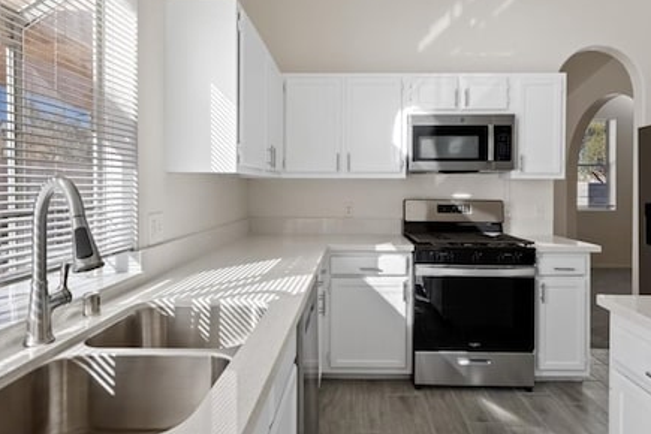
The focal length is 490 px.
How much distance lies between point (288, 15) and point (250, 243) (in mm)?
1825

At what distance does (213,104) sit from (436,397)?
2122 mm

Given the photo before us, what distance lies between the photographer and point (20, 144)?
1.30 metres

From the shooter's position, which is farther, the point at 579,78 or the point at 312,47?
the point at 579,78

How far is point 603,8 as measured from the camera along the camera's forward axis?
142 inches

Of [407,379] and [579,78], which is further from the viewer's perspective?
[579,78]

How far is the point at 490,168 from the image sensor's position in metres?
3.29

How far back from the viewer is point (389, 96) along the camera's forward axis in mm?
3371

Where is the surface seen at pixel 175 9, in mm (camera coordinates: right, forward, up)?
(-638, 2103, 889)

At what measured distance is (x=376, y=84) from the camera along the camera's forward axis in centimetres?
338

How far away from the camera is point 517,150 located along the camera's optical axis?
10.9 feet

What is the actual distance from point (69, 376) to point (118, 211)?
788mm

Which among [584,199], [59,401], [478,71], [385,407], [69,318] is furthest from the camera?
[584,199]

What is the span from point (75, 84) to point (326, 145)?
2.04 meters

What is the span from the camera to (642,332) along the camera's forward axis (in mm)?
1272

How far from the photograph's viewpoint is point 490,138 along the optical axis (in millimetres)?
3273

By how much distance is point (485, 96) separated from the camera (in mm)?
3322

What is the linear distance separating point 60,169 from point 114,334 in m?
0.51

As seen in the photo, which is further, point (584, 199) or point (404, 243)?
point (584, 199)

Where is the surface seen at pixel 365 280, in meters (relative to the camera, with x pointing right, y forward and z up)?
(0.26, 3.15, -0.41)

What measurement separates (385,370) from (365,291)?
52 cm

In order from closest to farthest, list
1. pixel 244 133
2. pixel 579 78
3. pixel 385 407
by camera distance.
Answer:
pixel 244 133
pixel 385 407
pixel 579 78

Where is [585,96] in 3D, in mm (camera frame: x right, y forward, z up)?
(3321, 6091, 1536)
